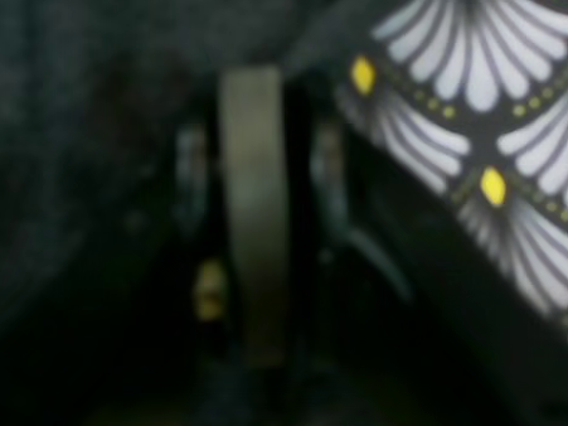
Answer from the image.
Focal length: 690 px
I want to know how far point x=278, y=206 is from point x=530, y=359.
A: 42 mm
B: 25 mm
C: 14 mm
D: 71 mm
A
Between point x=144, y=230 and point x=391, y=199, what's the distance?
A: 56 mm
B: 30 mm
B
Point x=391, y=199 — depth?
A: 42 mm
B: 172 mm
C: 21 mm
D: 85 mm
D
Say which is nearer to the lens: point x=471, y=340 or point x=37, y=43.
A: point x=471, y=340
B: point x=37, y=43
A
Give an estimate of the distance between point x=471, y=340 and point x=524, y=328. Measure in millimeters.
6 mm
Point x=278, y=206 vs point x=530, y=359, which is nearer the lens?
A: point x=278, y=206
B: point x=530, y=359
B
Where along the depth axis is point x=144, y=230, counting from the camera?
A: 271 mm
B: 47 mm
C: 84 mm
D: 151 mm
C
